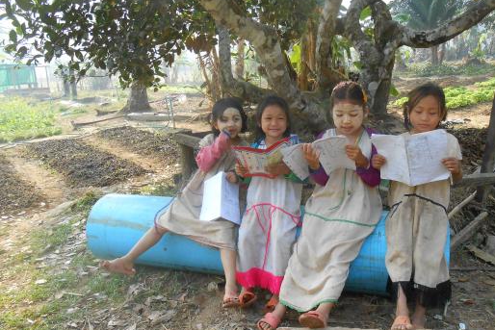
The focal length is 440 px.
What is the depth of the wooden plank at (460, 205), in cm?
405.9
